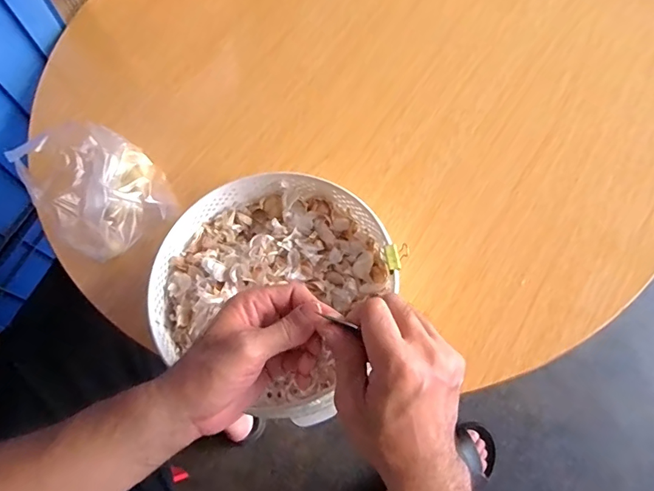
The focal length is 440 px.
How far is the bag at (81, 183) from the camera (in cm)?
48.0
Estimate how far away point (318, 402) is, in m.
0.414
